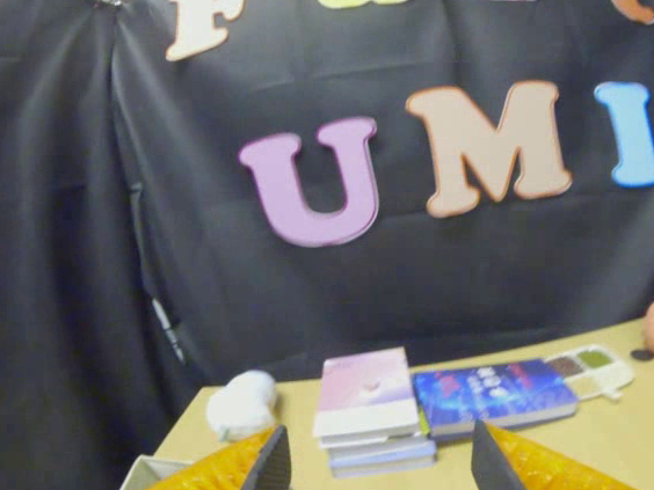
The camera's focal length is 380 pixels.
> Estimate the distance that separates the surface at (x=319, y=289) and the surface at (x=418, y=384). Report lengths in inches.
About 15.4 in.
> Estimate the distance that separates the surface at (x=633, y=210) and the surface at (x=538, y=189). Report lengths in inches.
About 11.2 in.
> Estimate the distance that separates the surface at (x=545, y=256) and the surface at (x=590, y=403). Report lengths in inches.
About 17.0 in.
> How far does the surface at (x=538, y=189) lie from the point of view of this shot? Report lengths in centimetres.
About 77.3 cm.
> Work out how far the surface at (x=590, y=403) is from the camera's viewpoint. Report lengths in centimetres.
About 48.0 cm.
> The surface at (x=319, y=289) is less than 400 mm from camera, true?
No.
